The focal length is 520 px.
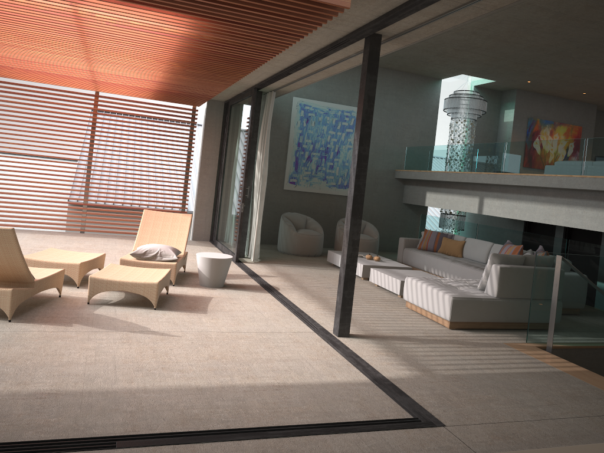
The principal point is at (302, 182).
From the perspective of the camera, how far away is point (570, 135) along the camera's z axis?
44.3 feet

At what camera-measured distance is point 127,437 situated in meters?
2.79

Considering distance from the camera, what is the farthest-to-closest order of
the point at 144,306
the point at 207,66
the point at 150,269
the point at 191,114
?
the point at 191,114
the point at 207,66
the point at 150,269
the point at 144,306

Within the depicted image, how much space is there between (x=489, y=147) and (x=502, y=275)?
4.29 metres

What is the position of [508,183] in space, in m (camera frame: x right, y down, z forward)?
(3.49, 0.01, 8.83)

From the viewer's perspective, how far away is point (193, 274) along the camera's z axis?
7359 millimetres

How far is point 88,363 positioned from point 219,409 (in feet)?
3.79

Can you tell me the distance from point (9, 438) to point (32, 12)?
3.83m

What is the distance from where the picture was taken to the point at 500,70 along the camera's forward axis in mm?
11273

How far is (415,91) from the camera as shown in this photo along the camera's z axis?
12.5 m

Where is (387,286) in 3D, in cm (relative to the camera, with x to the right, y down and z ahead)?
(122, 149, 743)

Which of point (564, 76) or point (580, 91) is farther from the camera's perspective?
point (580, 91)

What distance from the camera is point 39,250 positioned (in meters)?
7.92

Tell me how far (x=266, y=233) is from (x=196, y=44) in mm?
6498

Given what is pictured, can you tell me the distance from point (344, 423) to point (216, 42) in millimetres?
3741

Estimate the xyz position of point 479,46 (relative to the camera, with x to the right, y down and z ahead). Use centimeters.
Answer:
(329, -253, 967)

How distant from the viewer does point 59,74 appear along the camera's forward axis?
854cm

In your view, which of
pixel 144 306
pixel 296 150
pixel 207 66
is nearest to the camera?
pixel 144 306

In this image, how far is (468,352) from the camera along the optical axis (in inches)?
196

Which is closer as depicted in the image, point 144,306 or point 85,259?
point 144,306

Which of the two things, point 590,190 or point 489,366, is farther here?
point 590,190

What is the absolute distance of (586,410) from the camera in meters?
3.85

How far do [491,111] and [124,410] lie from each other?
39.9 ft
